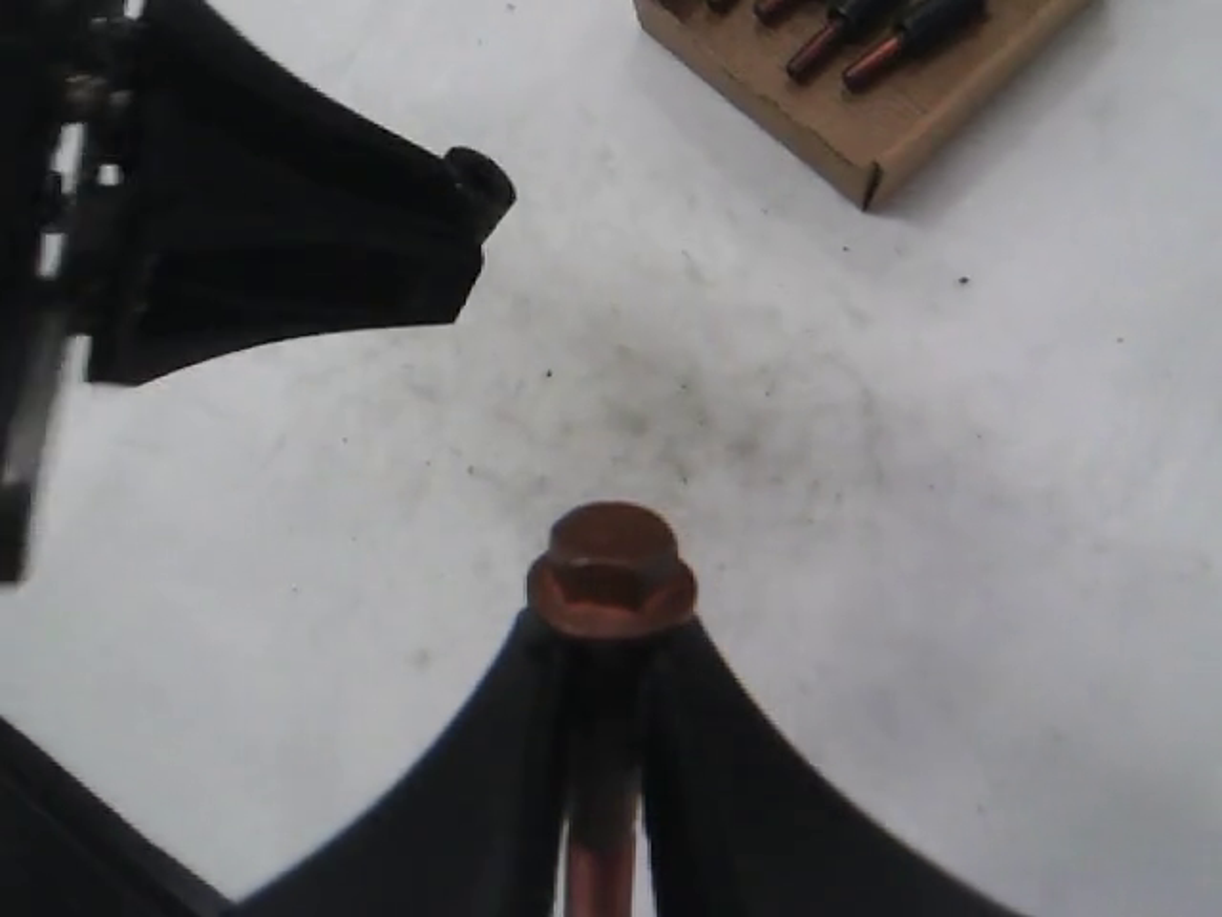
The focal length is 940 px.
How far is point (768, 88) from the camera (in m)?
0.435
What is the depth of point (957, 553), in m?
0.371
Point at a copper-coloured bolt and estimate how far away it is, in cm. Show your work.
Position in the image: (613, 581)
Opposite edges: (531, 571), (690, 571)
Span in the image = 690 − 531 = 159 px
Real span ≈ 1.9 cm
Distance from the camera = focal length × real span / span in the image = 940 × 1.9 / 159 = 11.2 cm
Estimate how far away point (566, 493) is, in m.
0.406
